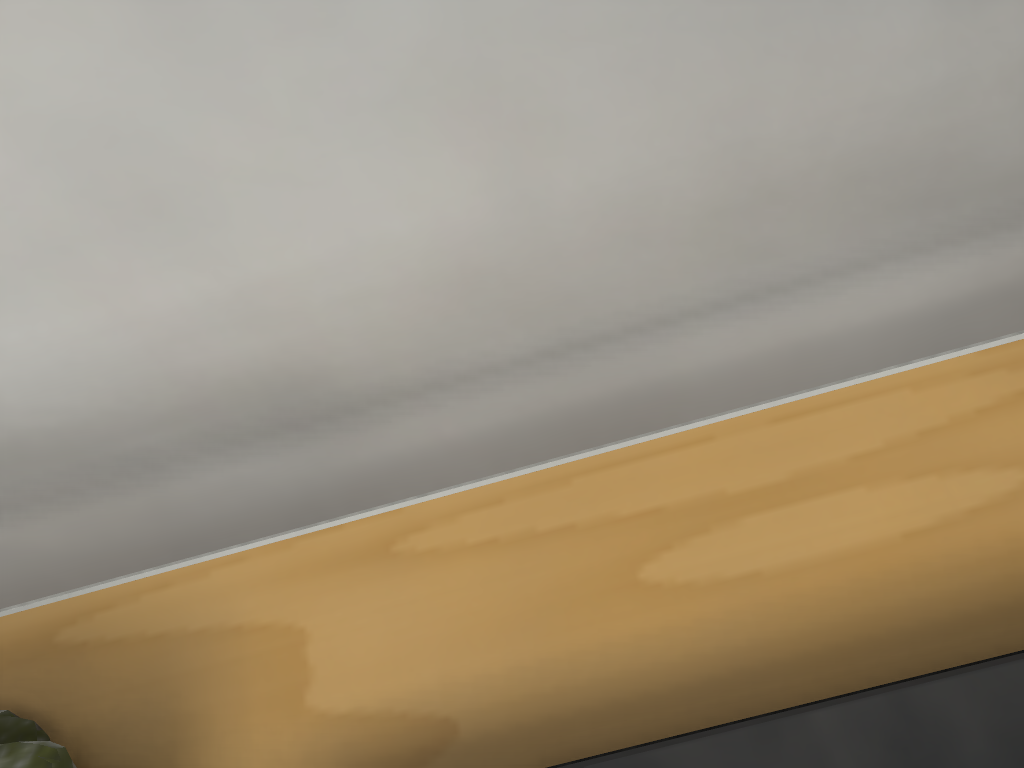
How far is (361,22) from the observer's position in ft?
0.701

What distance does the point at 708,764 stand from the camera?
0.232 meters

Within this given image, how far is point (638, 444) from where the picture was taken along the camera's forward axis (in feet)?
1.061

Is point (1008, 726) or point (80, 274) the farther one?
point (80, 274)

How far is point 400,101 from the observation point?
0.774ft

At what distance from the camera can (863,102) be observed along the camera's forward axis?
271 millimetres

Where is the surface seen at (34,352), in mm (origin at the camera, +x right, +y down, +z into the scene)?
(-150, -10, 293)

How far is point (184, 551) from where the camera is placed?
44.4cm

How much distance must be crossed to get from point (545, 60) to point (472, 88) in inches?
0.77

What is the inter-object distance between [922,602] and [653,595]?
80 mm

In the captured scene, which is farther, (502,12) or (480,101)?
(480,101)

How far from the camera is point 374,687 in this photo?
0.992 ft

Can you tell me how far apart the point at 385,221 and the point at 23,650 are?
0.680ft

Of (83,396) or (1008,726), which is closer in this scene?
(1008,726)

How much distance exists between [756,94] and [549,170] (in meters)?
0.061

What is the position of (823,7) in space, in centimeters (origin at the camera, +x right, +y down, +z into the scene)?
(7.9, -9.6, 23.7)

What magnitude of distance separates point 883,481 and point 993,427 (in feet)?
0.131

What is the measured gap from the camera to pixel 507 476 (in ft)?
1.076

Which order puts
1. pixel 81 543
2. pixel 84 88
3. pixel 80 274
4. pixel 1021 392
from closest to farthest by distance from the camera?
1. pixel 84 88
2. pixel 80 274
3. pixel 1021 392
4. pixel 81 543

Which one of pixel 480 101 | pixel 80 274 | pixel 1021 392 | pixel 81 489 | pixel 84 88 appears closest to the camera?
pixel 84 88

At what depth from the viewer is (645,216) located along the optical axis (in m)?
0.296

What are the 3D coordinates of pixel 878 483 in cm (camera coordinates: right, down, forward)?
(11.8, 3.2, 30.1)

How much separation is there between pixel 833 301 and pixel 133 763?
30.1 centimetres
